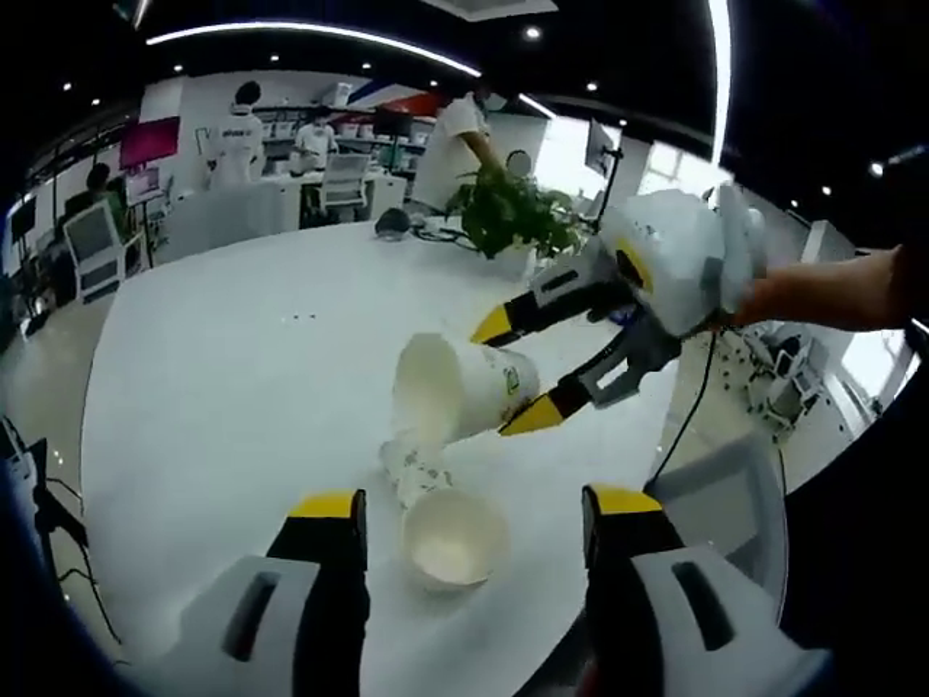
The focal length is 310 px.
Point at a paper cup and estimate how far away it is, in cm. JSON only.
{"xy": [459, 391], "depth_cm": 16.4}
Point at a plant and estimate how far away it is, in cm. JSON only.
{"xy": [504, 211], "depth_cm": 70.6}
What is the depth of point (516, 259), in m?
0.848
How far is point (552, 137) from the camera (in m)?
4.770
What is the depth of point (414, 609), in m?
0.195
